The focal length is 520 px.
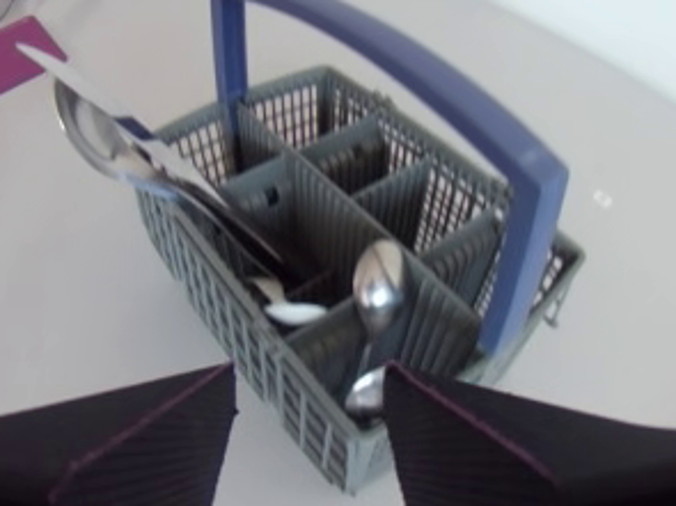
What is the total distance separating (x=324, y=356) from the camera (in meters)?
0.226

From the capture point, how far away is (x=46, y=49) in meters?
0.614

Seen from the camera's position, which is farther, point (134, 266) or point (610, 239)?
point (610, 239)

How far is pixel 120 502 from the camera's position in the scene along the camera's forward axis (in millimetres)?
63

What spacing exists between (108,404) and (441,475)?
0.063m

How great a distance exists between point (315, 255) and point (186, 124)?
0.370ft

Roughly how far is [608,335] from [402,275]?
21.2 cm

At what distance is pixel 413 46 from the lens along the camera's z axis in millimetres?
173

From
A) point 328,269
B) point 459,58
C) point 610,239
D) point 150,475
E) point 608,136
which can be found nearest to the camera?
point 150,475

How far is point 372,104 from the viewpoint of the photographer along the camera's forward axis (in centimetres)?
32.0

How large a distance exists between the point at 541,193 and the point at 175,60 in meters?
0.546

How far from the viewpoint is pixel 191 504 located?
0.096m

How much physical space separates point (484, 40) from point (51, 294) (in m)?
0.583

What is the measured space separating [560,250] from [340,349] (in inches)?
4.71

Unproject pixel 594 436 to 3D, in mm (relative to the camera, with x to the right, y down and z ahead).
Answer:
(39, 28, 68)

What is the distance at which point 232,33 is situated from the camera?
273mm

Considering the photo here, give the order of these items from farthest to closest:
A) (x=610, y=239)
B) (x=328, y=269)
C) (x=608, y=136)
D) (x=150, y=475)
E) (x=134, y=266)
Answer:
(x=608, y=136) → (x=610, y=239) → (x=134, y=266) → (x=328, y=269) → (x=150, y=475)

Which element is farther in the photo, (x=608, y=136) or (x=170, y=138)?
(x=608, y=136)

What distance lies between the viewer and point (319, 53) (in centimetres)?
58.5

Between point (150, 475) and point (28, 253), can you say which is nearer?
point (150, 475)

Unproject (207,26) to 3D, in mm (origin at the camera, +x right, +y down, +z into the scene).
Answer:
(-173, -304, 636)

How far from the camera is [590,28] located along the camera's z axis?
2.019ft

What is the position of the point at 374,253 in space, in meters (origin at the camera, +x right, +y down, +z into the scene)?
(0.016, 0.000, 0.234)
